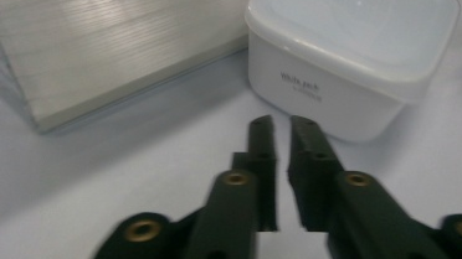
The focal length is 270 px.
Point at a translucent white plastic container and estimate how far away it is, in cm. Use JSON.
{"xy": [345, 51], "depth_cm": 14.0}
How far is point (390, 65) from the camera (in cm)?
13.6
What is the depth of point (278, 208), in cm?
15.6
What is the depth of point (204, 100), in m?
0.196
